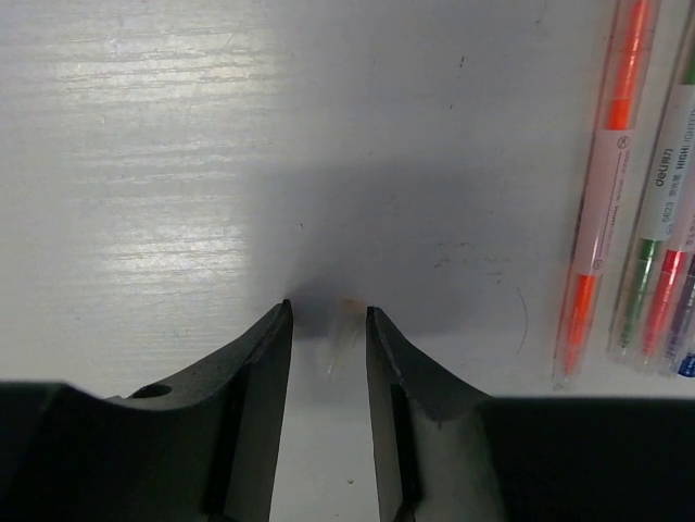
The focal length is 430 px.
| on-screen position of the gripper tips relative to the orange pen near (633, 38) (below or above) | below |
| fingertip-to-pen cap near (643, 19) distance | 0.129 meters |
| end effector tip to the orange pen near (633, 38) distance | 0.124 meters |
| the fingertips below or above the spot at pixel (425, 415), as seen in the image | above |
